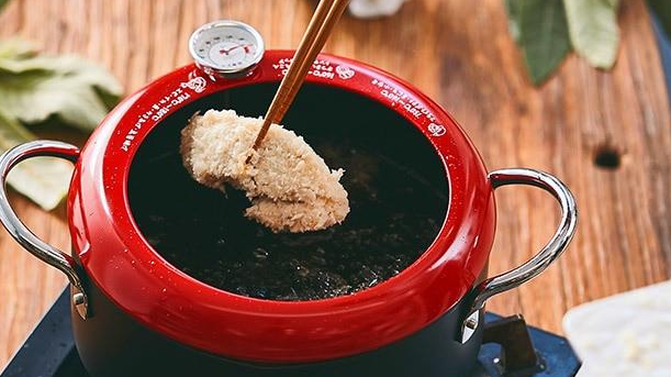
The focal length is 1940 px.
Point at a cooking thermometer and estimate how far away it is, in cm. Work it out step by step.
Location: (226, 47)
Opposite edges: (189, 46), (264, 48)
Size in pixels = √((264 − 189)² + (48 − 46)²) = 75 px
True size ≈ 3.7 cm
Distance = focal length × true size / size in pixels = 1940 × 3.7 / 75 = 95.7 cm
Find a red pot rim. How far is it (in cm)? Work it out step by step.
Location: (263, 317)
Opposite edges: (71, 224), (490, 244)
Size in pixels = √((490 − 71)² + (244 − 224)²) = 419 px
True size ≈ 19.1 cm
Distance = focal length × true size / size in pixels = 1940 × 19.1 / 419 = 88.4 cm
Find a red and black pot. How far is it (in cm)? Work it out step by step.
Location: (254, 341)
Opposite edges: (12, 235), (535, 275)
Size in pixels = √((535 − 12)² + (275 − 235)²) = 525 px
True size ≈ 24.0 cm
Distance = focal length × true size / size in pixels = 1940 × 24.0 / 525 = 88.7 cm
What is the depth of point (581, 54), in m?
1.28
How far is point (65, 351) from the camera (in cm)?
101.3
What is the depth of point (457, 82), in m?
1.27
